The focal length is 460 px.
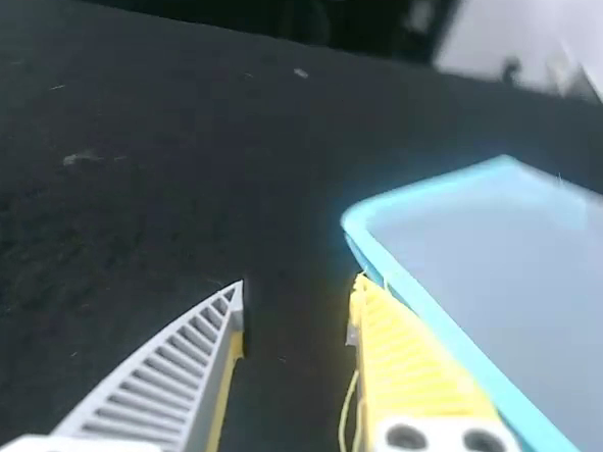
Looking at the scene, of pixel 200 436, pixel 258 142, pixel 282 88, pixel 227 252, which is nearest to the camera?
pixel 200 436

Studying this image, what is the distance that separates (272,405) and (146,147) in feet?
0.644

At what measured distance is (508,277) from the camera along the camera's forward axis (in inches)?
10.66

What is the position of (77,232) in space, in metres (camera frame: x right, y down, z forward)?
(-0.125, 0.003, 0.259)

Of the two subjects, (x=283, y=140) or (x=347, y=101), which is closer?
(x=283, y=140)

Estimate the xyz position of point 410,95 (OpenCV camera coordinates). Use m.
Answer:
(0.098, -0.117, 0.417)

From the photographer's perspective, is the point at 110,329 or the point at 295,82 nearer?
the point at 110,329

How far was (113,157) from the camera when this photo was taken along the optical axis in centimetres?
30.6

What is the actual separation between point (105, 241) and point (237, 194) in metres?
0.084

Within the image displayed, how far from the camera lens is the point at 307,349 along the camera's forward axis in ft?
0.751

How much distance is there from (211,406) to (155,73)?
13.61 inches

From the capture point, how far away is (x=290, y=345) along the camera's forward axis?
0.229 meters

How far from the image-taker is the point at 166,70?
387mm

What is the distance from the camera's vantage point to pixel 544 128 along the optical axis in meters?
0.411

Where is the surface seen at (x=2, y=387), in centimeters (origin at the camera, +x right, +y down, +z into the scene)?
(-12.7, 6.8, 19.7)

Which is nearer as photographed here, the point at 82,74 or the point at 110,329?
the point at 110,329

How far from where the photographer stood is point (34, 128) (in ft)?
1.029

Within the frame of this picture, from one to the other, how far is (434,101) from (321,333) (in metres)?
0.266

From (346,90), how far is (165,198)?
0.201m

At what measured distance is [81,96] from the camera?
34.6 cm

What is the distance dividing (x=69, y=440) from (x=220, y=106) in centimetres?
32.0

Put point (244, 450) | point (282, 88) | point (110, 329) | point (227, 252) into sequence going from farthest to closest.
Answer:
1. point (282, 88)
2. point (227, 252)
3. point (110, 329)
4. point (244, 450)

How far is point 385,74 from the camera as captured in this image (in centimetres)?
43.6
